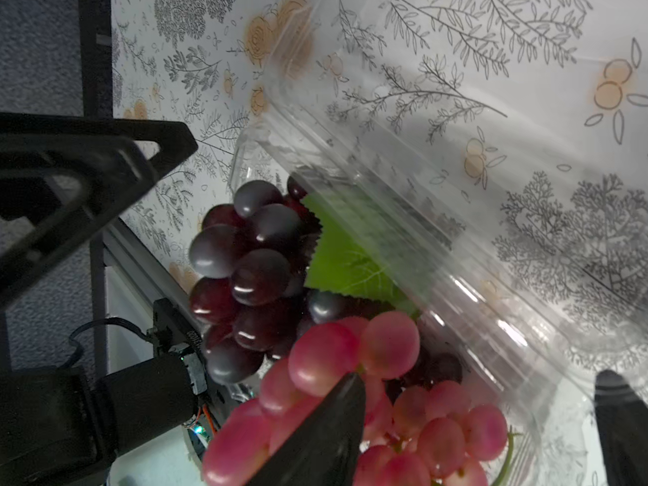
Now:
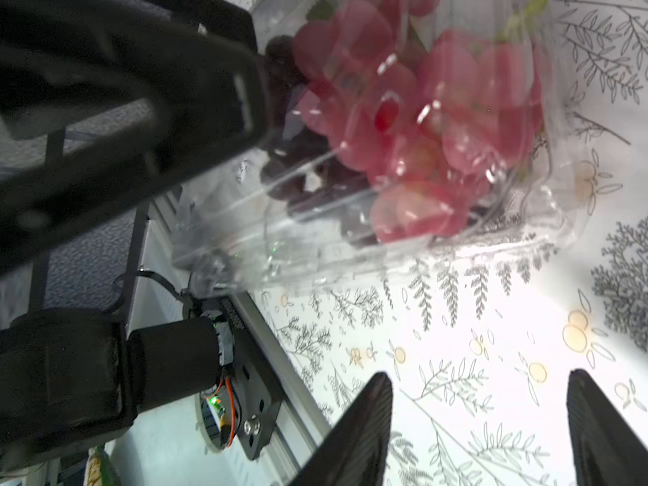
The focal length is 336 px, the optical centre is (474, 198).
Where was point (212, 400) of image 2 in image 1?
[198, 429]
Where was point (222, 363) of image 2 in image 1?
[197, 392]
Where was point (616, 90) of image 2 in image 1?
[488, 66]
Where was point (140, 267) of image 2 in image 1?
[106, 315]
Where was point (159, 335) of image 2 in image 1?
[125, 379]
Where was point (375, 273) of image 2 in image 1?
hidden
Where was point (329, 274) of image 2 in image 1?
hidden
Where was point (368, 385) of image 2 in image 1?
moved
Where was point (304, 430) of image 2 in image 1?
hidden
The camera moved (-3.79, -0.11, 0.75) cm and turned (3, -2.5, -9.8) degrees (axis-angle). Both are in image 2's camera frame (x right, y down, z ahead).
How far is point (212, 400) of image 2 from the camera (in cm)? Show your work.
In image 1: (198, 429)
Lens distortion: small, but non-square pixels can throw off triangulation
Depth ≈ 30.7 cm
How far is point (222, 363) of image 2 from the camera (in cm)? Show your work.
In image 1: (197, 392)
Lens distortion: small, but non-square pixels can throw off triangulation
Depth ≈ 29.8 cm
